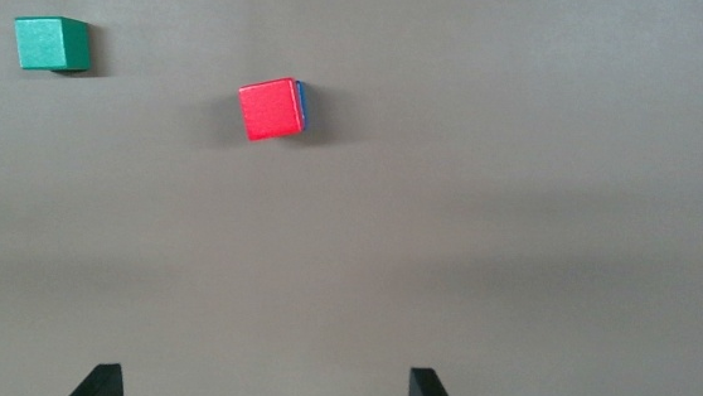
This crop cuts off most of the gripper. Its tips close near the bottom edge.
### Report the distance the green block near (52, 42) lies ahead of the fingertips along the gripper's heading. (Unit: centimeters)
Something like 33.8 centimeters.

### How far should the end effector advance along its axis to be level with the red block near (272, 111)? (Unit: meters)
0.298 meters ahead.

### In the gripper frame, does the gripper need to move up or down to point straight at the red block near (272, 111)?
Move the gripper up.

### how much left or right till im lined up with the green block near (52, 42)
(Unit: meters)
From here, 0.233 meters left.

